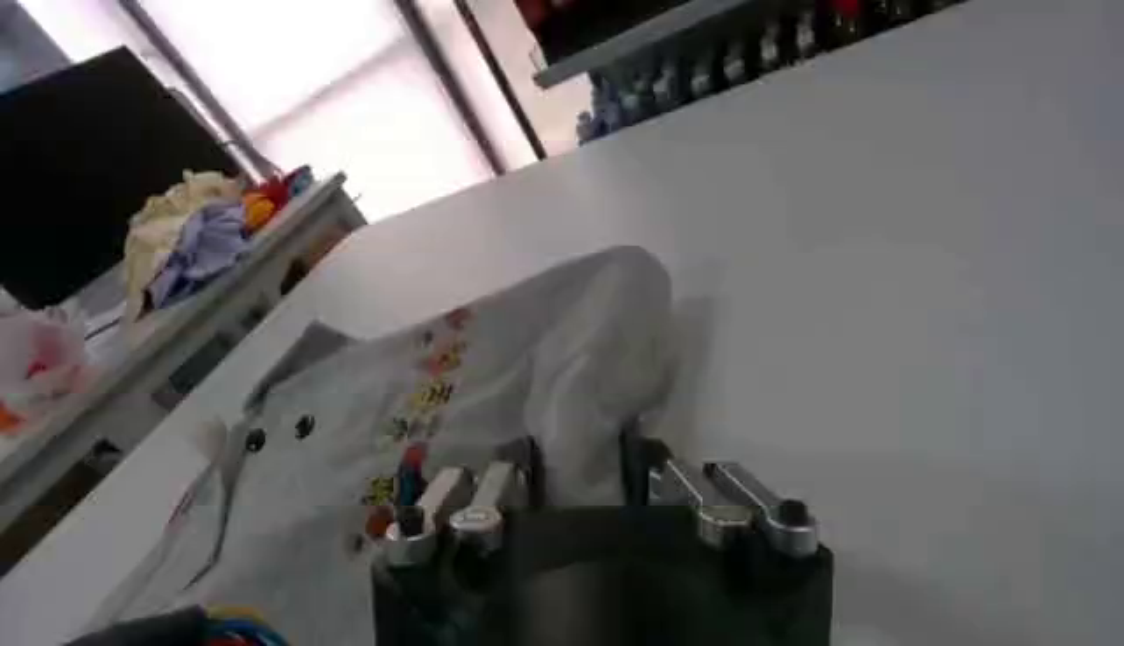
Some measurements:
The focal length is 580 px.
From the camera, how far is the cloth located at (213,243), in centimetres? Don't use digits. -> one hundred four centimetres
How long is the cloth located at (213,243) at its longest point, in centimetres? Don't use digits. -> twenty-one centimetres
